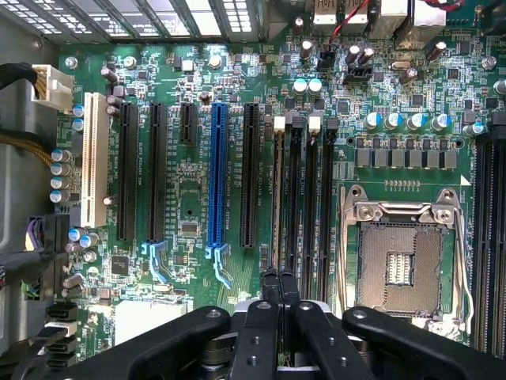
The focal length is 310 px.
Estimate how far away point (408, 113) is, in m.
0.19
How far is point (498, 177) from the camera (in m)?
0.19
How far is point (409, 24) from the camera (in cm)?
17.0
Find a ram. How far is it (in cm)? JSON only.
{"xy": [277, 199], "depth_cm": 19.7}
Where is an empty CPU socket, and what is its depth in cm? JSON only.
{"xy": [399, 265], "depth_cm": 19.3}
